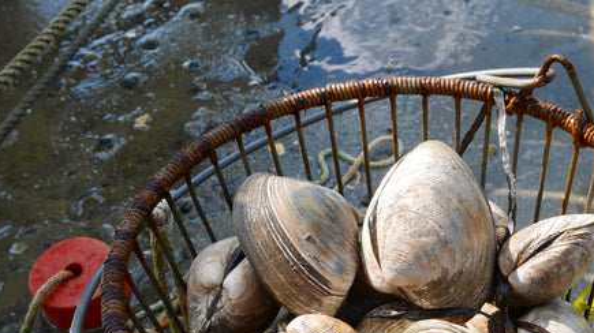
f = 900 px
Exceeds 0.1 m in width: the red float at (73, 287)? Answer yes or no.
no
To pick up the clam at (430, 232), how wide is it across? Report lengths in metres. No need to be exact. Number only.
0.08
Between the red float at (73, 287) and the clam at (430, 232), which is further from where the shot was taken?
red float
